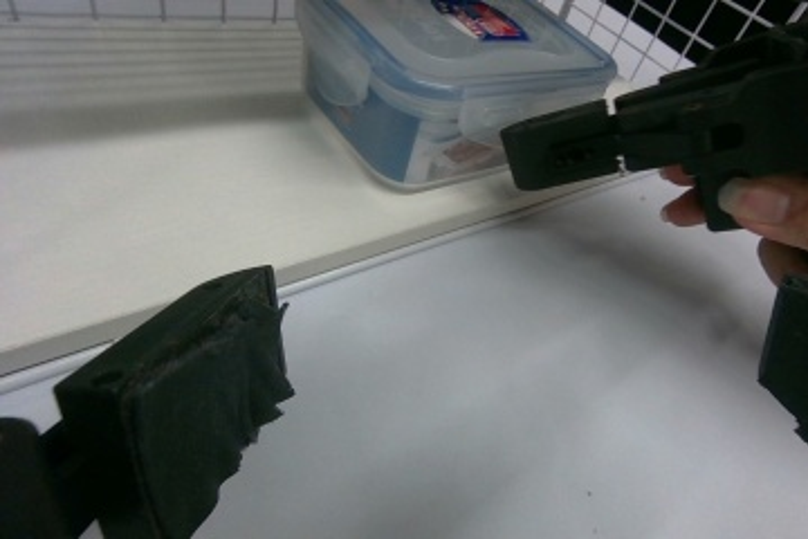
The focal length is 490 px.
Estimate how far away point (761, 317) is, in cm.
24.1
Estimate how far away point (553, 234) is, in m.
0.23
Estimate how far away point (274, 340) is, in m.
0.08
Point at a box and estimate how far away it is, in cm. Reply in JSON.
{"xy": [432, 72], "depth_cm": 16.5}
